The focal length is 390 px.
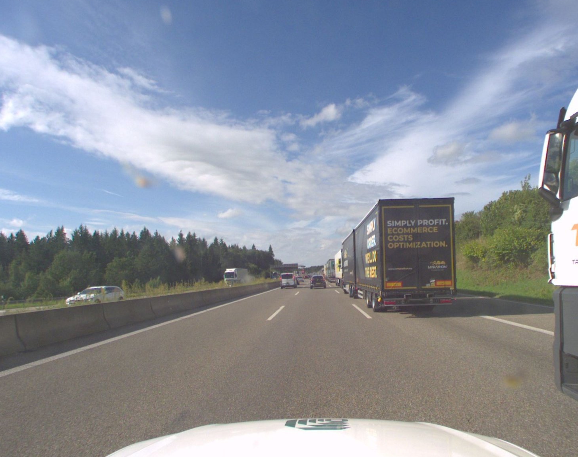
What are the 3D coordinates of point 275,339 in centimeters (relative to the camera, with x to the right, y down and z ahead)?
(-31, 271, 932)

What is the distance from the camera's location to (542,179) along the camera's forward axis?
142 inches

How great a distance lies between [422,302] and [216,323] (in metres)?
7.08

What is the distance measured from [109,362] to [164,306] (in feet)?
32.8

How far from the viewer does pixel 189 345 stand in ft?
28.5

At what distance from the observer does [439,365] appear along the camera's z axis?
5899 mm

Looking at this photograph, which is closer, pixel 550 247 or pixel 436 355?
pixel 550 247

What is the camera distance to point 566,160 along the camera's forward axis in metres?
3.84

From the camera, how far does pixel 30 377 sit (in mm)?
6253

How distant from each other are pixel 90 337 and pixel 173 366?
524 centimetres

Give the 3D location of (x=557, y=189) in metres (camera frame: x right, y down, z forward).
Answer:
(2.78, -0.38, 3.88)

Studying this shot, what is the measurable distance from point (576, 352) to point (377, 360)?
137 inches

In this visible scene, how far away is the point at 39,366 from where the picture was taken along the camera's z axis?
6.98 metres

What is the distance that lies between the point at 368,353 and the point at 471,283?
2923 centimetres

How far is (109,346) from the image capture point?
899 cm

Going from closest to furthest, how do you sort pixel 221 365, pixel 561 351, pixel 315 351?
pixel 561 351 < pixel 221 365 < pixel 315 351

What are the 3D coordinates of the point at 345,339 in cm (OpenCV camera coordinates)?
(134, 258, 879)

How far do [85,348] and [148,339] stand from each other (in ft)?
4.84

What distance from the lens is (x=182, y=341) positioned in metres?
9.35

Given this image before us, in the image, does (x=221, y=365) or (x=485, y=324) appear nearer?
(x=221, y=365)

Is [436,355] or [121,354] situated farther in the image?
[121,354]

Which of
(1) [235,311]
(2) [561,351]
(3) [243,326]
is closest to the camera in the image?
(2) [561,351]

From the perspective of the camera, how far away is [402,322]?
11853 millimetres
